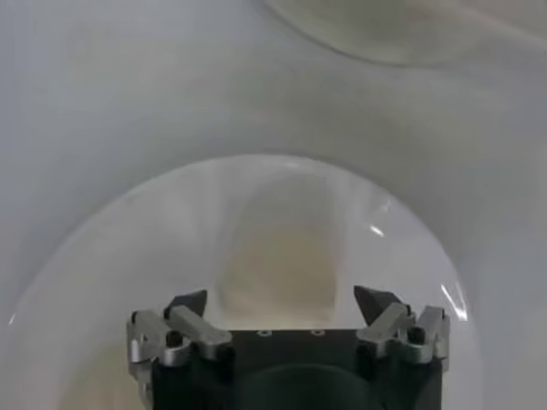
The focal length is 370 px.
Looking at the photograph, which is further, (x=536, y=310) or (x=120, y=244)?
(x=536, y=310)

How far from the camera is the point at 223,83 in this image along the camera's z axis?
24.9 cm

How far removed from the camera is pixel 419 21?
283 millimetres

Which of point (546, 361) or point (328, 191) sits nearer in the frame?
point (328, 191)

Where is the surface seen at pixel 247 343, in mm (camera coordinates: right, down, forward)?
(-11, 58, 153)

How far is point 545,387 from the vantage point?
0.31 m

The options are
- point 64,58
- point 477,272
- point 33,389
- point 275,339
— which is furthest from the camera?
point 477,272

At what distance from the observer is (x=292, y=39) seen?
26.1 cm

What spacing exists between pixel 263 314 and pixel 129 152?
13.8 centimetres

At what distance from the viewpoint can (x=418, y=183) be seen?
0.28 m

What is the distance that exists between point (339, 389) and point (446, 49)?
0.884 feet

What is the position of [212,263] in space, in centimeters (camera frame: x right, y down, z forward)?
(-4.0, 3.8, 23.8)

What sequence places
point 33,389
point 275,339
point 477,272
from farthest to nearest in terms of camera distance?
point 477,272
point 33,389
point 275,339

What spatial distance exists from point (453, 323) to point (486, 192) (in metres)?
0.11

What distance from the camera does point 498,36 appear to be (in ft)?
0.99

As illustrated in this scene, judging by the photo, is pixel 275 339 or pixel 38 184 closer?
pixel 275 339

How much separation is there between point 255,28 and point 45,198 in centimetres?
17.6

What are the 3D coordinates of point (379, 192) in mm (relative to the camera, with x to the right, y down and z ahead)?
(70, -8, 245)

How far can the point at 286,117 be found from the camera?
260mm

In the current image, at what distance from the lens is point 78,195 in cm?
22.7

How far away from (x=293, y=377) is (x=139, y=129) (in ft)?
0.58

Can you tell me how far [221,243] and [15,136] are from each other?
0.14 m

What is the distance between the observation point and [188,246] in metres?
0.23
